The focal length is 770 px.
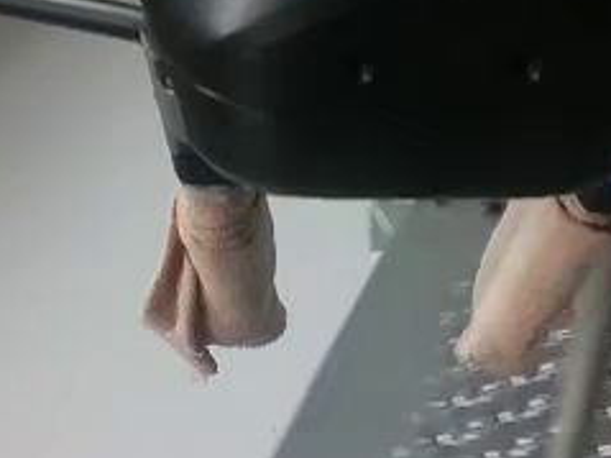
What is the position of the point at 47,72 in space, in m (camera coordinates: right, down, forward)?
(-0.599, -0.361, 1.860)

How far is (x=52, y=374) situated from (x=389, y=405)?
1.022 metres

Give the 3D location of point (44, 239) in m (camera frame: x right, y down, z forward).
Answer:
(-0.482, 0.020, 1.464)

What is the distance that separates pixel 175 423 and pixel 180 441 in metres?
0.033

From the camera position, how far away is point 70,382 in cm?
122.9

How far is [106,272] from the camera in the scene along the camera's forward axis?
1.392m

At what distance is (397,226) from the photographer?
40.9cm

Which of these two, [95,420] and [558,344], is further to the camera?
[95,420]

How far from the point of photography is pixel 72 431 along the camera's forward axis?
1.165 metres

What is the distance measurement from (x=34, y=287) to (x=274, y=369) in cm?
47.1

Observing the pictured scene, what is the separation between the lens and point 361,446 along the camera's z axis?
317 mm

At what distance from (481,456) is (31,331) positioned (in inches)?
44.71

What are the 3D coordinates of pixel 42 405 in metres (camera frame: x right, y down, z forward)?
(-0.405, 0.272, 1.202)

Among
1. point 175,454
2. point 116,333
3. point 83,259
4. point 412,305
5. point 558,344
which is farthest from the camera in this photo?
point 83,259

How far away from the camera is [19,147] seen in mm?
1673

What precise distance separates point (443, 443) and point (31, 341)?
1.106m

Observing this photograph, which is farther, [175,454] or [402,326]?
[175,454]

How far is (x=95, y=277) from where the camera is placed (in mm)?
1384

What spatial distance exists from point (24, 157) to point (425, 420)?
1.485m

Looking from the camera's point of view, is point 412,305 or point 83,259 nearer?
point 412,305

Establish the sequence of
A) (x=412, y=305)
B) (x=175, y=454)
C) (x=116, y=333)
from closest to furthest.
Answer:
(x=412, y=305), (x=175, y=454), (x=116, y=333)

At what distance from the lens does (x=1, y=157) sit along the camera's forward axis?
1.656 metres

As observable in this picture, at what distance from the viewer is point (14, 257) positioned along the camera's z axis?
1438mm
